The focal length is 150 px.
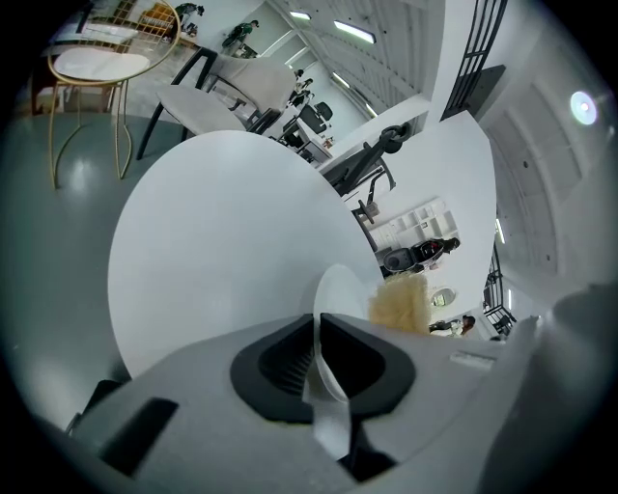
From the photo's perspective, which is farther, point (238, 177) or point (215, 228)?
point (238, 177)

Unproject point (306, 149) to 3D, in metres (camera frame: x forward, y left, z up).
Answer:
(1.794, 0.093, 1.319)

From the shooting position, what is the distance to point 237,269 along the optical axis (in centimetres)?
10.0

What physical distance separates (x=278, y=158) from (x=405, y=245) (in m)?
2.999

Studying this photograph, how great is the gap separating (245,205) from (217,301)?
0.091m

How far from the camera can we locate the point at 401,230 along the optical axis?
254.1 cm

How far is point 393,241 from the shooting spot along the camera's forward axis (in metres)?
2.347

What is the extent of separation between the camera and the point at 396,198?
257.8 centimetres

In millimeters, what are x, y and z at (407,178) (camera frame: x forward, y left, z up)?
(2426, -1835, 1290)

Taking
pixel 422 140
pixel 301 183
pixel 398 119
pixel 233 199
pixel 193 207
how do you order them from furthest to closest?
pixel 422 140
pixel 398 119
pixel 301 183
pixel 233 199
pixel 193 207

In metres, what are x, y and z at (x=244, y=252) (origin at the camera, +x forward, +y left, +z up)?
(0.112, 0.056, -0.006)

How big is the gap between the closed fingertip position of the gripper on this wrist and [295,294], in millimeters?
43

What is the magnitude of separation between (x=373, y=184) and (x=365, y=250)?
1649mm

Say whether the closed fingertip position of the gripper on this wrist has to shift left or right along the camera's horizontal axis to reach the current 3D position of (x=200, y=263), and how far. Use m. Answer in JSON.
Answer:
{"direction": "left", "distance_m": 0.078}

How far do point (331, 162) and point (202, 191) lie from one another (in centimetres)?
250.7

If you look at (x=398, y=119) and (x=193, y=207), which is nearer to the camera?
(x=193, y=207)

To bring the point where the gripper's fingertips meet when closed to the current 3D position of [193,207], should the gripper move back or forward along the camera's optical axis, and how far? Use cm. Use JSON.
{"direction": "back", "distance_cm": 2.4}

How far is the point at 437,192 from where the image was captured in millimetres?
2183

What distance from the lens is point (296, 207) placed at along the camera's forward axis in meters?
0.207

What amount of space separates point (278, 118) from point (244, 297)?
0.783 m

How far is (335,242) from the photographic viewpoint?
0.263 metres

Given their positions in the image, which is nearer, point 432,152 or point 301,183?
point 301,183

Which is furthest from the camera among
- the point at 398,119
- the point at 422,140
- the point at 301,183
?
the point at 422,140

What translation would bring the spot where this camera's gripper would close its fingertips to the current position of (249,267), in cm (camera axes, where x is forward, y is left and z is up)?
(0.0, 5.9, 3.5)

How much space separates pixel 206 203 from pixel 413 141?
3628 millimetres

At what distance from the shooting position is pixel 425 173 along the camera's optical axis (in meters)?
2.237

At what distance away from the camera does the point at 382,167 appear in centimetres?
159.8
